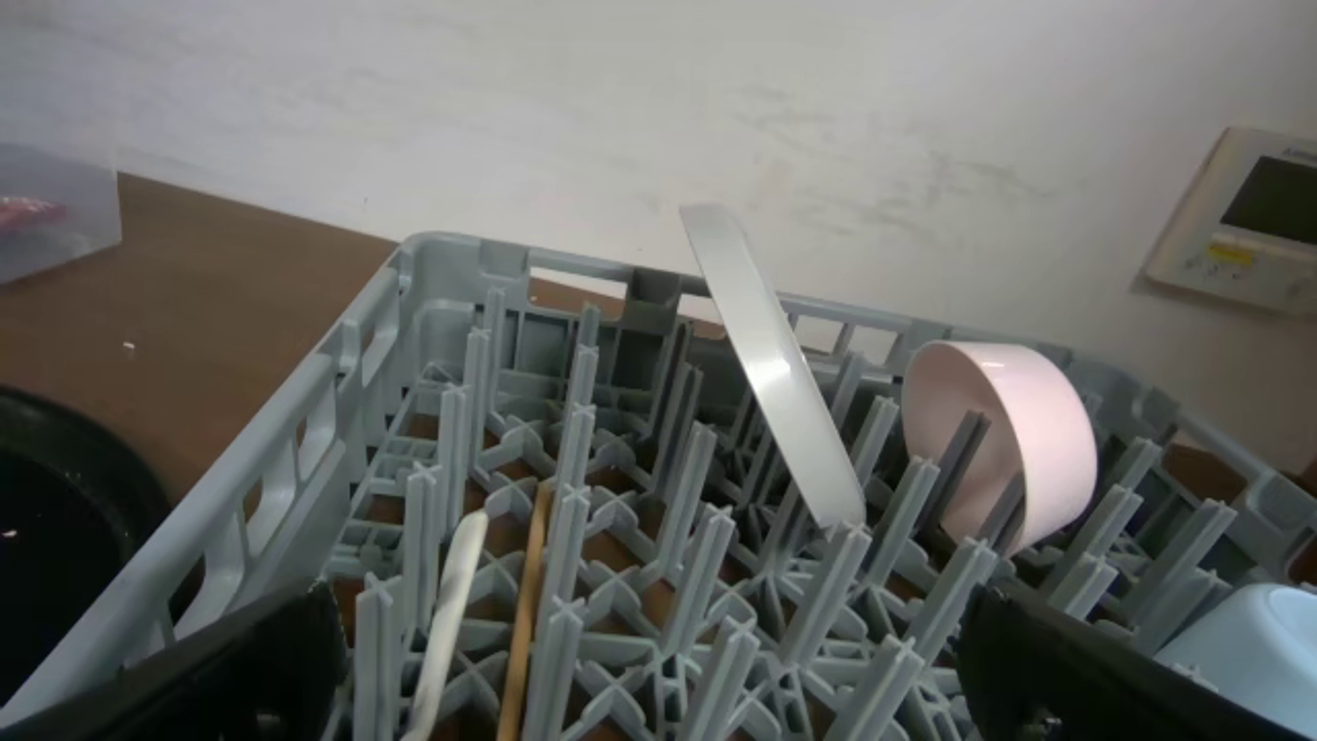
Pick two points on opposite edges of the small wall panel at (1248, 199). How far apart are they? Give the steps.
Physical size ≈ 13.9 cm
Edges: (1228, 298), (1263, 131)
Apparent size = sqrt((1263 - 1228)^2 + (298 - 131)^2) = 171 px
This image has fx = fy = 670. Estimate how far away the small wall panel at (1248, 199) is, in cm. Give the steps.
Distance from the camera = focal length * physical size / apparent size = 670 * 13.9 / 171 = 54.5 cm
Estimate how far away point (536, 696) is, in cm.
22.2
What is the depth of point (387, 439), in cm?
35.5
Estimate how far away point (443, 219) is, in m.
0.635
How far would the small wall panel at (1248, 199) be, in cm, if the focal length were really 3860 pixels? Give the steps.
Distance from the camera = focal length * physical size / apparent size = 3860 * 13.9 / 171 = 313.8 cm
